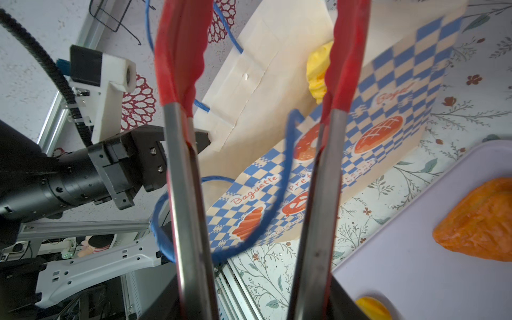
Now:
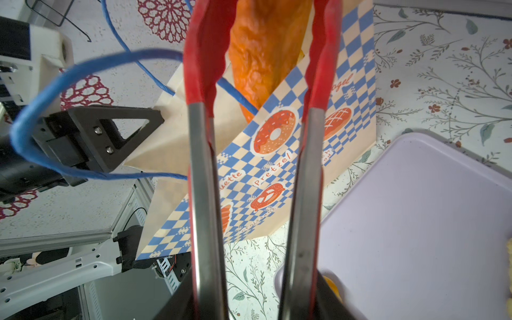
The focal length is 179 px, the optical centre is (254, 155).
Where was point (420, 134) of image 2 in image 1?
[509, 141]
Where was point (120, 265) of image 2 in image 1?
[159, 259]
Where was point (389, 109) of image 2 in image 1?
[465, 110]
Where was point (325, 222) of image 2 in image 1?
[377, 236]
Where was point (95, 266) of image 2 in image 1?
[138, 258]
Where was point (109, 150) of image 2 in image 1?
moved
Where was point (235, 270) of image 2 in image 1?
[268, 276]
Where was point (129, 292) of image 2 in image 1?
[164, 282]
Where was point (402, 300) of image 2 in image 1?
out of view
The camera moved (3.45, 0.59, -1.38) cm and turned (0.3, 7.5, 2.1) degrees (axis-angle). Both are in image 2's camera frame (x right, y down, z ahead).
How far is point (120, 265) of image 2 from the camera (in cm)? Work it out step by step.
Match in image 1: (159, 259)
Lens distortion: small, but non-square pixels can throw off triangulation
Depth by eye ≈ 38.8 cm
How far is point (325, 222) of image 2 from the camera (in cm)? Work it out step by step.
Match in image 1: (377, 236)
Lens distortion: small, but non-square pixels can throw off triangulation
Depth by eye ≈ 34.3 cm
